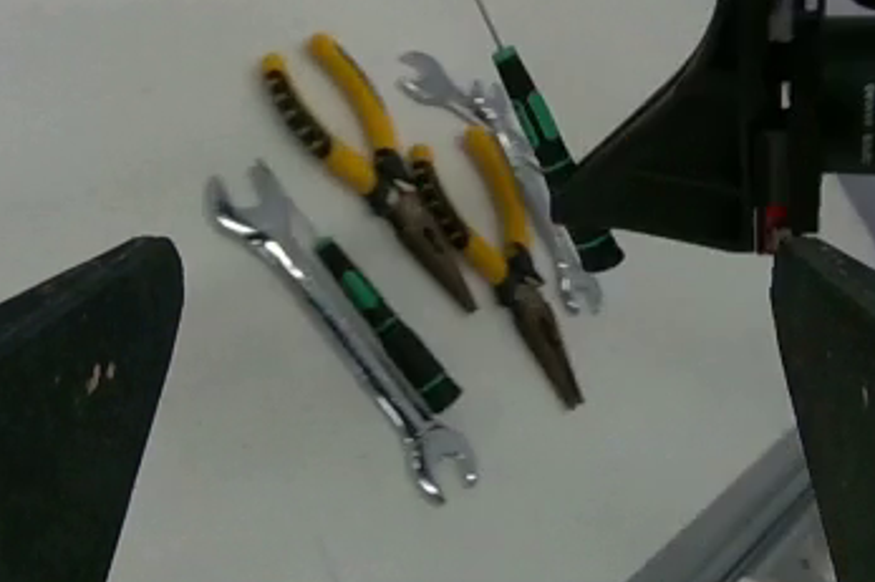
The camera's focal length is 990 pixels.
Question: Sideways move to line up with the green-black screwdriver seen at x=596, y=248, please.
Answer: 41 millimeters right

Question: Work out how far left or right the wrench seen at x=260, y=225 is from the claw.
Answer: 107 millimeters left

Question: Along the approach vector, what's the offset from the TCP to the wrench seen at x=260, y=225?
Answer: approx. 174 millimeters

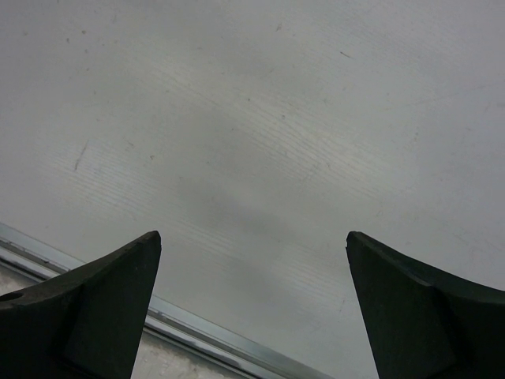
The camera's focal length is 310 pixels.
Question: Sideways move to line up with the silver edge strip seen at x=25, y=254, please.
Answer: 208 millimeters left

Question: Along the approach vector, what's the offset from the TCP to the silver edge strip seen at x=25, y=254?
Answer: approx. 64 millimeters

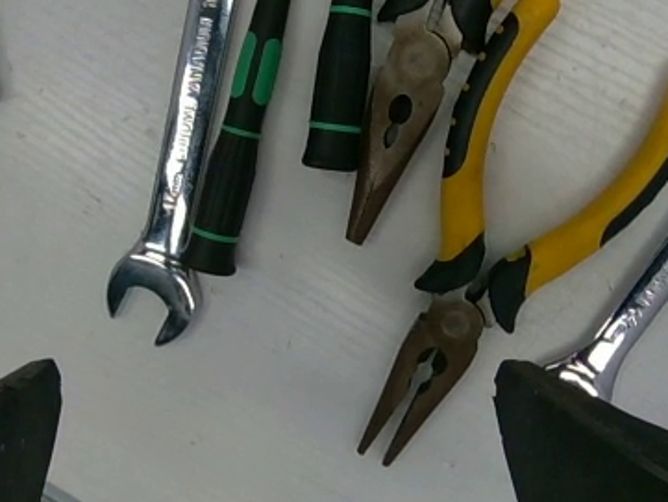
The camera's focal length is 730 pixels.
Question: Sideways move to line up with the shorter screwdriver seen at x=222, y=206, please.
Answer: 17 millimeters left

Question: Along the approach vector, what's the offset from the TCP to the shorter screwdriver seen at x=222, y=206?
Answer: approx. 93 millimeters

